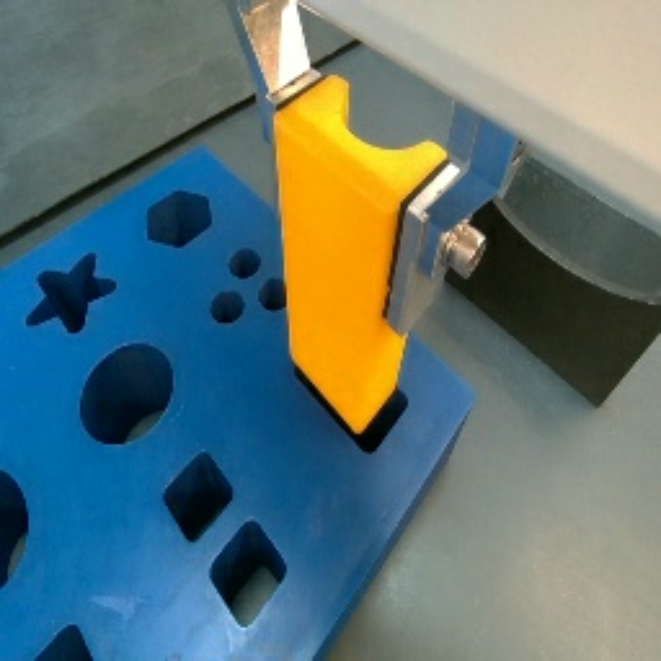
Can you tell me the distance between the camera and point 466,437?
0.244 meters

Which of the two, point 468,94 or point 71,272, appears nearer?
point 468,94

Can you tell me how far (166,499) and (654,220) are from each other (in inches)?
6.92

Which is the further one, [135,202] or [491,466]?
[135,202]

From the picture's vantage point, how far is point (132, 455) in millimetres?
179

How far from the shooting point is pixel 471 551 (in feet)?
0.695

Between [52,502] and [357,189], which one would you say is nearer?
[357,189]

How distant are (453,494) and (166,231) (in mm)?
225

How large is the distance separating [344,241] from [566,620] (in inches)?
7.31

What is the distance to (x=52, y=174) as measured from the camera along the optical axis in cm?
32.2

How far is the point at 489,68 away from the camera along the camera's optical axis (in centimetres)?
6.9

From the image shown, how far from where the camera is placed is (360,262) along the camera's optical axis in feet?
0.407

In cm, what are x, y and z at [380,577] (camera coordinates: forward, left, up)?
(20.4, -2.9, -9.3)

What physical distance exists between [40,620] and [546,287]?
0.281 meters

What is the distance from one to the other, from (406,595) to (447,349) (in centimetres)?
12.4

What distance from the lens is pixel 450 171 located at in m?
0.111

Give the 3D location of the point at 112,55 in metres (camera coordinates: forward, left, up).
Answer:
(0.341, 0.179, 0.178)

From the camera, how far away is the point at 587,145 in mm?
63

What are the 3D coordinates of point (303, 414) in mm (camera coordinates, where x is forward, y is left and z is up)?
(193, 9, -29)

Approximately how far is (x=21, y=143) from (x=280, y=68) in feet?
0.950

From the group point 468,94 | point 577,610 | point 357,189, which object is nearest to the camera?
point 468,94

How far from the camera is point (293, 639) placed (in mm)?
148

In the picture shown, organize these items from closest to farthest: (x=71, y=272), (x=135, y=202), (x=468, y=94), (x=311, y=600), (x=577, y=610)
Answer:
(x=468, y=94) < (x=311, y=600) < (x=577, y=610) < (x=71, y=272) < (x=135, y=202)
